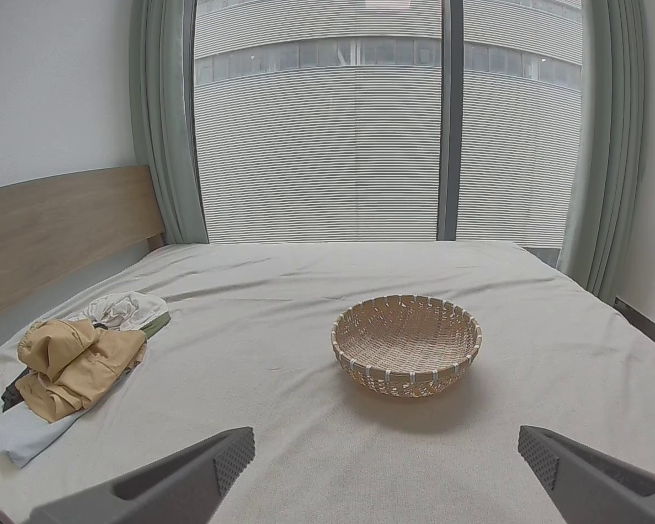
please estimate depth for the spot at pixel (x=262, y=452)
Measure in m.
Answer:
It's 0.363 m away.
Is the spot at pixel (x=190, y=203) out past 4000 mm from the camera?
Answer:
no
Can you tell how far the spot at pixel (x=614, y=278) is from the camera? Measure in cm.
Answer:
About 112.5 cm.
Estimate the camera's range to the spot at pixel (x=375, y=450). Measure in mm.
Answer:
Somewhere near 340 mm.
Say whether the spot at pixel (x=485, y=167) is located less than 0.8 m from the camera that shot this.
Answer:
no
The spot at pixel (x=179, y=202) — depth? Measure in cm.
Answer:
The depth is 153.2 cm.
